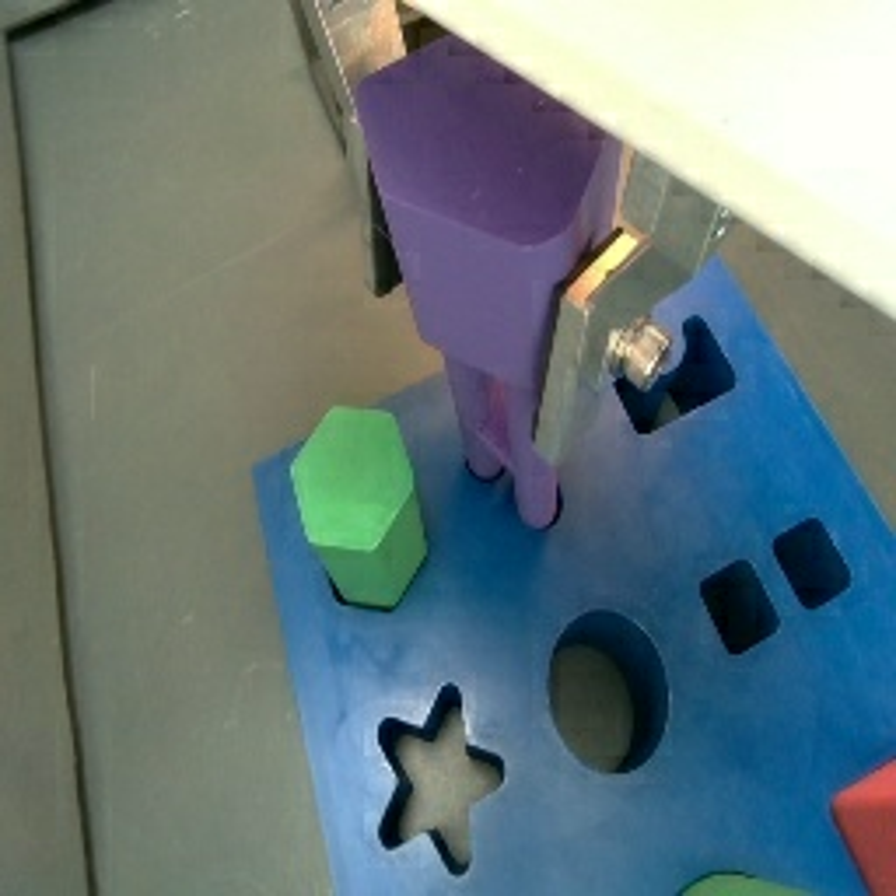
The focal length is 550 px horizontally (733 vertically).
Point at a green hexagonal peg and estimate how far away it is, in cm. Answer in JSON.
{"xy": [355, 502], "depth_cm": 17.5}
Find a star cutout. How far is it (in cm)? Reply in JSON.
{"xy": [439, 771], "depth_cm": 23.8}
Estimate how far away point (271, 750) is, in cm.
24.6
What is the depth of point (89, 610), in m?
0.272
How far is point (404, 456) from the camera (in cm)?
18.0
